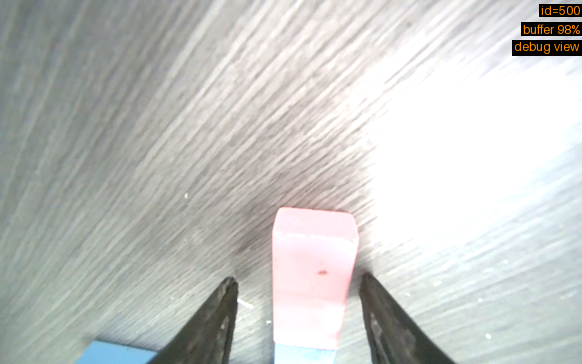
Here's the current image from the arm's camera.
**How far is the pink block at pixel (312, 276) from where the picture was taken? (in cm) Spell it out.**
seven centimetres

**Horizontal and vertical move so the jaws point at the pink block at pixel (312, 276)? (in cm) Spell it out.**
right one centimetre, then up three centimetres

